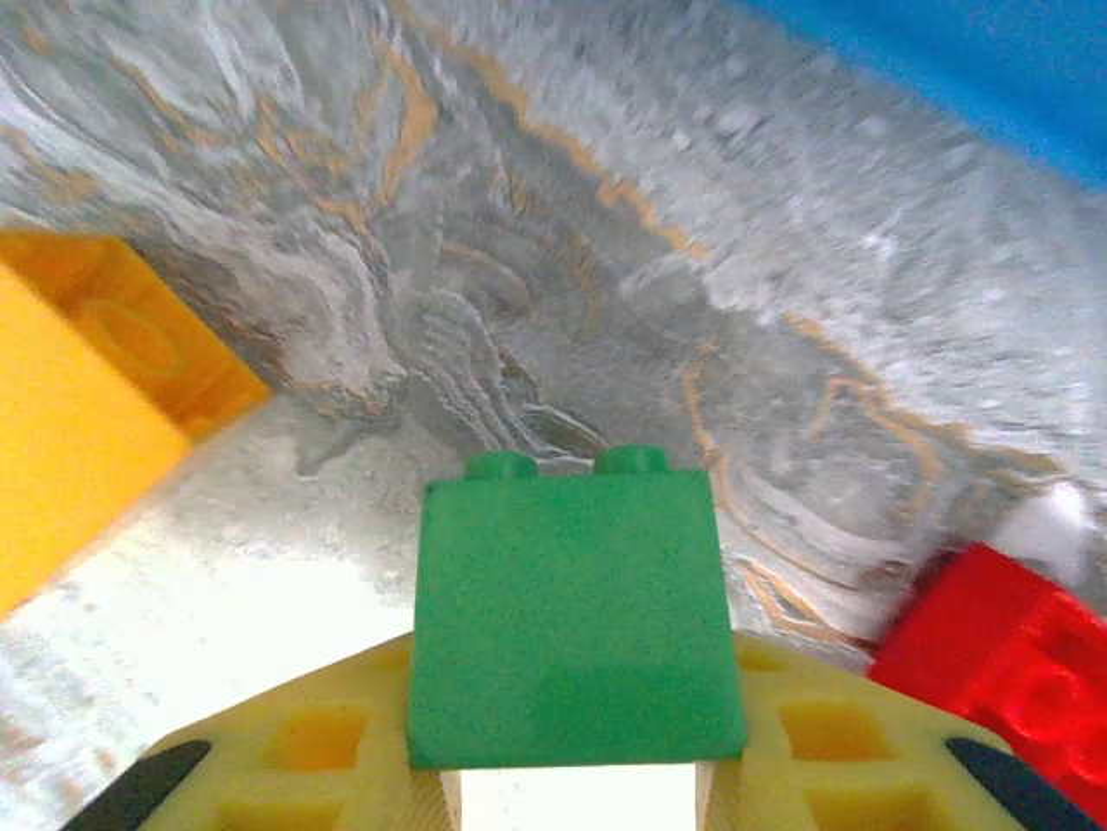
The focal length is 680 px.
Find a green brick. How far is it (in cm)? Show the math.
Pixel: (575, 644)
Endpoints: (416, 612), (726, 602)
Size in pixels = √((726 − 416)² + (612 − 602)²) = 310 px
Physical size ≈ 3.2 cm
Depth = focal length × physical size / size in pixels = 680 × 3.2 / 310 = 7.0 cm
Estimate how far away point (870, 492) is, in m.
0.121
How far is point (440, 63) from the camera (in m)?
0.098
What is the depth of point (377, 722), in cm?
6.7
